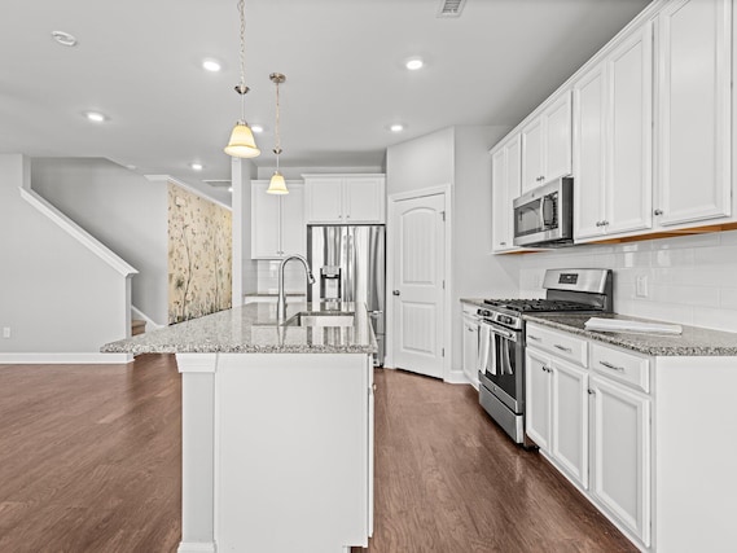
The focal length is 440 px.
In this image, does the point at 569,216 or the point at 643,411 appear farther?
the point at 569,216

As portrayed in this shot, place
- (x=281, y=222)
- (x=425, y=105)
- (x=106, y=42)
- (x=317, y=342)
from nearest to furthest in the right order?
(x=317, y=342) → (x=106, y=42) → (x=425, y=105) → (x=281, y=222)

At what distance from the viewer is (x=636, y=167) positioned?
2175 millimetres

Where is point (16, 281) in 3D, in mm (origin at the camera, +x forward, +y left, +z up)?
(5267, 4412, -66)

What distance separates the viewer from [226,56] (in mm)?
2896

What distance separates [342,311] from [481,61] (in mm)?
1979

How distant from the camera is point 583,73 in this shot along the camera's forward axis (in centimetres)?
262

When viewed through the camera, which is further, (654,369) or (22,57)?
(22,57)

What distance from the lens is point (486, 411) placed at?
3.53m

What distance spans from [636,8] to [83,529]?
3.82 metres

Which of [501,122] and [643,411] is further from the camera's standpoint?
[501,122]

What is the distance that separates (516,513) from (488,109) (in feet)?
10.7

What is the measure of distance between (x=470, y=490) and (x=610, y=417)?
0.82m

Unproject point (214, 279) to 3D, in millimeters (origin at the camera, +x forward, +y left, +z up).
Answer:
(8297, 2989, -51)

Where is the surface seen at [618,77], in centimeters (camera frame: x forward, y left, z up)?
(229, -128, 102)

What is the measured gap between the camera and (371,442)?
5.85 feet

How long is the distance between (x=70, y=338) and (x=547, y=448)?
5.47m

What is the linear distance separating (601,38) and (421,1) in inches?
47.8

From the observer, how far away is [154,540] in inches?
71.8

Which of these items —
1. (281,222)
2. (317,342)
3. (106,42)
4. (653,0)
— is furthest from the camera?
(281,222)

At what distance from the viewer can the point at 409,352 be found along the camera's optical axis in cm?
487

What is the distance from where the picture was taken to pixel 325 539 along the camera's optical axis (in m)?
1.66

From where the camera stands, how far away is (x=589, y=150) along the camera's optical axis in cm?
257
